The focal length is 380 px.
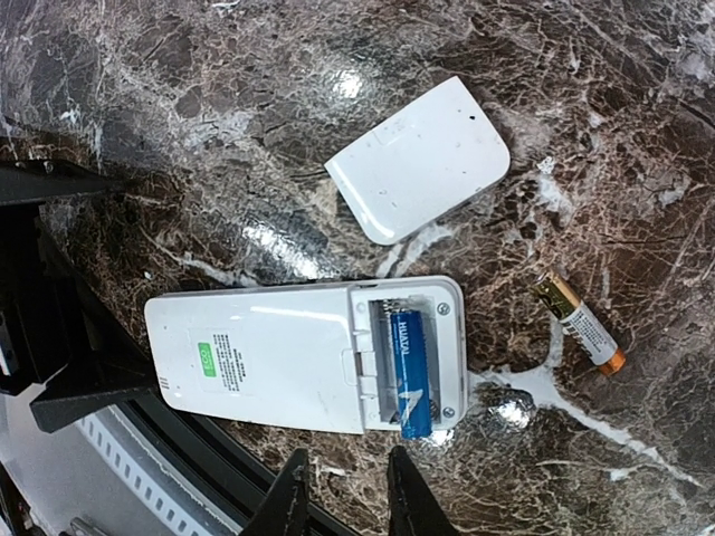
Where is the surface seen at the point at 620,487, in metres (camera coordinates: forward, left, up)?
(0.111, -0.112, -0.089)

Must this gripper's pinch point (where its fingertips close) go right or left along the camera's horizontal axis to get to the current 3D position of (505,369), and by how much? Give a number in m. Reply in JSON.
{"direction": "right", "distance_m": 0.056}

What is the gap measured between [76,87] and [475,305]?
0.269m

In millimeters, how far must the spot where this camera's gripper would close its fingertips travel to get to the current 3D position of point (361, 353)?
41

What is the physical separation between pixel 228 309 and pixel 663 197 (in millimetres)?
164

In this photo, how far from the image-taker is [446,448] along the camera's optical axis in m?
0.135

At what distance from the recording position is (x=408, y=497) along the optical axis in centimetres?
6.8

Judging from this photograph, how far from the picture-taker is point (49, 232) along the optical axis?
8.54 inches

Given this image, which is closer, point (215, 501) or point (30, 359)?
point (30, 359)

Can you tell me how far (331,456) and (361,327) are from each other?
69mm

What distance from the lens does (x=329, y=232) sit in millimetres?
141

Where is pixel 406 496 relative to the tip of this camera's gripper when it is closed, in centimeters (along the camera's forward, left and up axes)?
(-2.6, -1.2, 0.6)

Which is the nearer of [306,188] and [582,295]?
[582,295]

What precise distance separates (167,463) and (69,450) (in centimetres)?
15.0

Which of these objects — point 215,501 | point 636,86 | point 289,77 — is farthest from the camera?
point 215,501

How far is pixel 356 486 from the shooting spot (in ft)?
0.499

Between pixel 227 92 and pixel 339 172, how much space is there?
0.071m

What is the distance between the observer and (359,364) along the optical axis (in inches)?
5.04

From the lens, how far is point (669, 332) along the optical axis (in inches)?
3.97

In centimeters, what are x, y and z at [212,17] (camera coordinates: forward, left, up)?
(14.8, 6.4, 12.0)

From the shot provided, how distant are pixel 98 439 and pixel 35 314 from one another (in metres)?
0.118

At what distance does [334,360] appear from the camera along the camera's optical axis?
13.0 centimetres

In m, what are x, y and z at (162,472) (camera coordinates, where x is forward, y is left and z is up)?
(0.197, 0.115, -0.128)

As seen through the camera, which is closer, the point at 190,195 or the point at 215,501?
the point at 190,195

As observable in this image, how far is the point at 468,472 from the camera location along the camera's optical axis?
0.133 m

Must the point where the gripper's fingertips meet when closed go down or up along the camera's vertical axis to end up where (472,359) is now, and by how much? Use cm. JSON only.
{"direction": "up", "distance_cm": 2.0}

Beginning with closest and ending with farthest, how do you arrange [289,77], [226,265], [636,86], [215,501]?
1. [636,86]
2. [289,77]
3. [226,265]
4. [215,501]
